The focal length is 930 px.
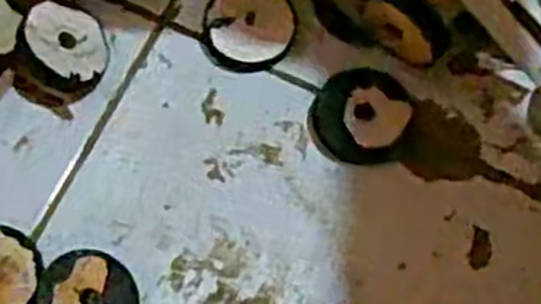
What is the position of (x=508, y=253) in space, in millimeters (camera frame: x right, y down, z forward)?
(121, 53, 499)

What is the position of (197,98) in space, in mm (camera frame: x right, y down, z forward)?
(-40, -29, 511)

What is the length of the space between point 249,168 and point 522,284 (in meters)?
0.15

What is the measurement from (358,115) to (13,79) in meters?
0.19

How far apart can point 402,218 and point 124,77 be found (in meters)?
0.17

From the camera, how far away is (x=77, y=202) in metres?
0.48

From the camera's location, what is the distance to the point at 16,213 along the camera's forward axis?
0.48 metres

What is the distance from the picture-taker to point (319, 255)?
490mm

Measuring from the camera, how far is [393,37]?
0.52 metres

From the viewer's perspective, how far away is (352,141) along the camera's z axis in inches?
19.94

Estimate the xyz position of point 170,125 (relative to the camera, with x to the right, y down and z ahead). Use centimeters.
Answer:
(-5.4, -1.4, 50.5)

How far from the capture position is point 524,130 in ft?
1.72

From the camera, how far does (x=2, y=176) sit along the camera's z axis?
48.8 centimetres

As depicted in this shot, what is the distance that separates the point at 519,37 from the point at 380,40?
0.230 ft

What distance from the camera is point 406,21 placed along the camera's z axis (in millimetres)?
519

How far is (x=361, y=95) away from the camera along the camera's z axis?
51.0cm

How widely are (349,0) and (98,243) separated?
19.0 centimetres

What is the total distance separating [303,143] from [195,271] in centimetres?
9.1
